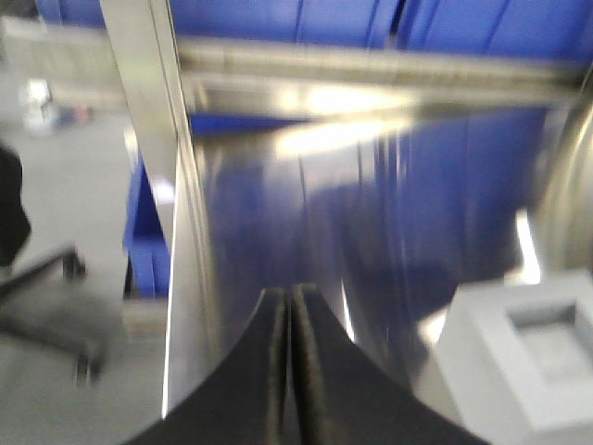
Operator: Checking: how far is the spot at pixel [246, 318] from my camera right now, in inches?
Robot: Around 14.6 in.
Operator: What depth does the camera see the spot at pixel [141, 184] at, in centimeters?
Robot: Roughly 96.3 cm from the viewpoint.
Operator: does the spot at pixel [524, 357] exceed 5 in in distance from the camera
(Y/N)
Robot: Y
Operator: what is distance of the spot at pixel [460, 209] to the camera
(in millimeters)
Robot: About 469 mm from the camera.
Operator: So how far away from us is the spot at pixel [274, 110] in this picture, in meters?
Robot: 0.578 m from the camera.
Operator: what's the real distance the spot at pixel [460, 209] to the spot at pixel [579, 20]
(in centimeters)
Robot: 39.8 cm or so.
